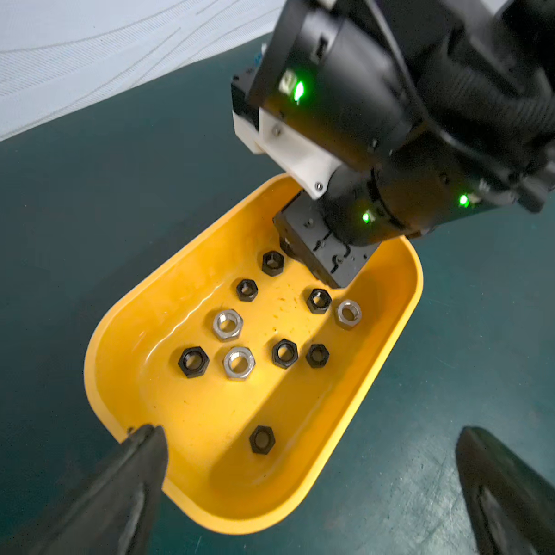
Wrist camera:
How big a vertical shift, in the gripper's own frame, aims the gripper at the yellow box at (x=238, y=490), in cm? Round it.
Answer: Down: 14 centimetres
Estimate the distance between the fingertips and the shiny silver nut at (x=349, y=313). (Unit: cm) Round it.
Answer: Approximately 21 centimetres
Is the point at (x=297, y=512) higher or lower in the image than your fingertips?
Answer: Lower
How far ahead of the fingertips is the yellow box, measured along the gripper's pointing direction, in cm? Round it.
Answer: Approximately 7 centimetres
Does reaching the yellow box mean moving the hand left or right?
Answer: Left
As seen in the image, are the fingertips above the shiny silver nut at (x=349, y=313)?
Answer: No
